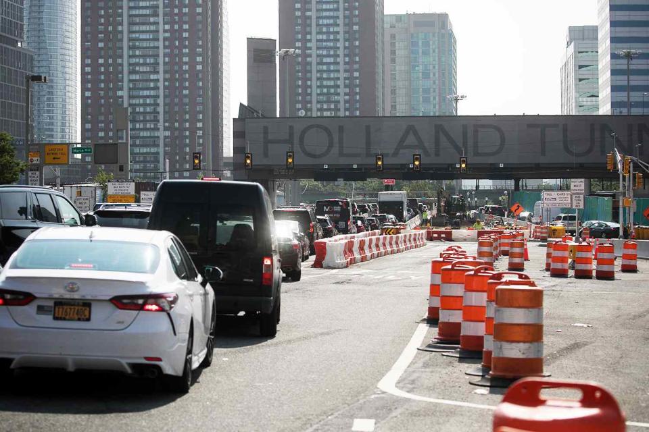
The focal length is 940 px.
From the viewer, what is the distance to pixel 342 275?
2695cm

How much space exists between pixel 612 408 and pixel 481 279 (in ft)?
22.3

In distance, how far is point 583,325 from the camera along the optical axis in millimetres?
14430

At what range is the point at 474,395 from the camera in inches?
329

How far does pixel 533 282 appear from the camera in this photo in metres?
9.44

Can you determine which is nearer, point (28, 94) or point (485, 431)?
point (485, 431)

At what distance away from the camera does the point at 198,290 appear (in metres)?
9.38

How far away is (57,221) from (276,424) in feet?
40.2

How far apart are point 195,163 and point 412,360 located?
52.2 metres

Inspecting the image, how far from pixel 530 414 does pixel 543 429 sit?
0.19 meters

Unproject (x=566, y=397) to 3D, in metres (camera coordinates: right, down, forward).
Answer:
(2.14, 1.60, 8.29)

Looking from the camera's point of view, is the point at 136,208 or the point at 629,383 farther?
the point at 136,208

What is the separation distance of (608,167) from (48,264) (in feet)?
155

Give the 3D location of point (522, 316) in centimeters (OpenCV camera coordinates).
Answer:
(188, 95, 888)

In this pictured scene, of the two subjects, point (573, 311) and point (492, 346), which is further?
point (573, 311)

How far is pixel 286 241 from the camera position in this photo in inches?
933

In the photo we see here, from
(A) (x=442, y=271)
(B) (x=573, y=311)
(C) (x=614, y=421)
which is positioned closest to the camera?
(C) (x=614, y=421)

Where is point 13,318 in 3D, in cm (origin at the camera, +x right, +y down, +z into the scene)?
(-261, 86, 786)

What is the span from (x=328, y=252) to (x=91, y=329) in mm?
22918

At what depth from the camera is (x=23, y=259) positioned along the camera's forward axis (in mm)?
8445

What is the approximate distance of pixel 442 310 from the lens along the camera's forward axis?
1207cm

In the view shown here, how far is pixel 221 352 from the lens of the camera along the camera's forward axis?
1119 centimetres

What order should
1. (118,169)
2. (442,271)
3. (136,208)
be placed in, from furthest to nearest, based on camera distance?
(118,169)
(136,208)
(442,271)
